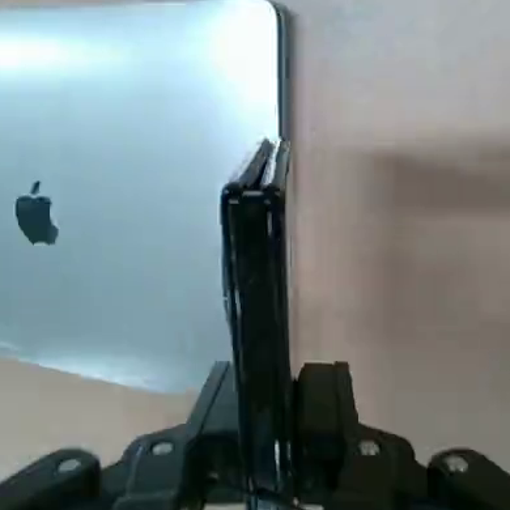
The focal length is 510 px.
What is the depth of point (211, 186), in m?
0.248
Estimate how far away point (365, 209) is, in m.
0.235
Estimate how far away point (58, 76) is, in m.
0.260
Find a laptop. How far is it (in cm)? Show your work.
Position in the image: (71, 140)
Edge pixels: (88, 7), (88, 375)
Span in pixels = 375 - 7 = 368 px
Actual span ≈ 21.1 cm
Distance = focal length * actual span / span in pixels = 510 * 21.1 / 368 = 29.2 cm
